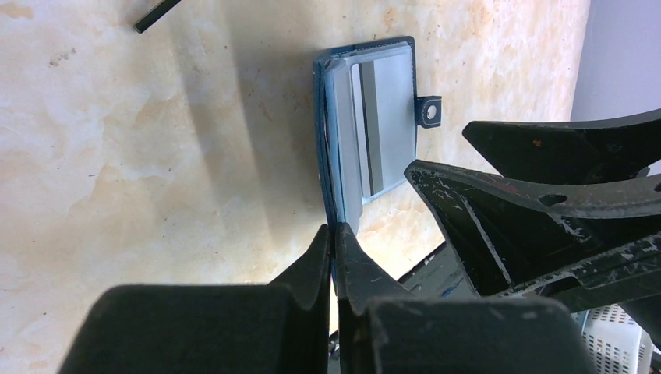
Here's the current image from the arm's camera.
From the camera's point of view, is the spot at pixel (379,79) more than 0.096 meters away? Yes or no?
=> Yes
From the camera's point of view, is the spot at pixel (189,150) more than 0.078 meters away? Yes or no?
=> Yes
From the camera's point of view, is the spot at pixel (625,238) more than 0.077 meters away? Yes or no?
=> Yes
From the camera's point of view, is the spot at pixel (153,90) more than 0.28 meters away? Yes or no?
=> No
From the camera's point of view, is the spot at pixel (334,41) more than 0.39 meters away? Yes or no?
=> No
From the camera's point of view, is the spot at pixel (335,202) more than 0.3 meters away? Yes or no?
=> No
